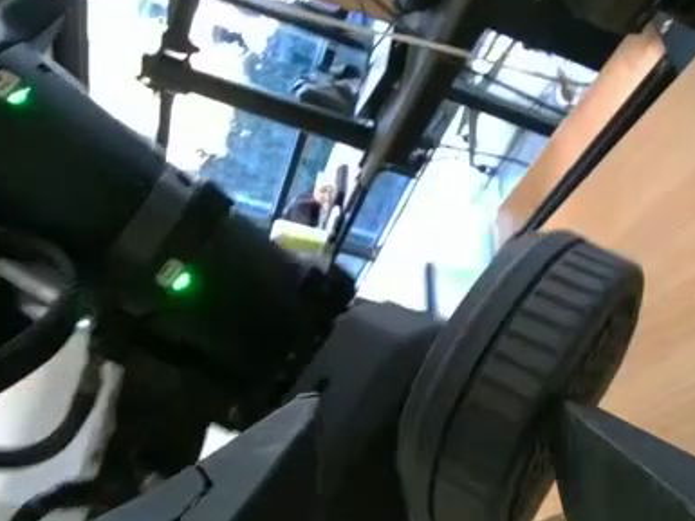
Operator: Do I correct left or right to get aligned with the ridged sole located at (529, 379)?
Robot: right
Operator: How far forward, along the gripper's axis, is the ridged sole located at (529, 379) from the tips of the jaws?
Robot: 0.6cm
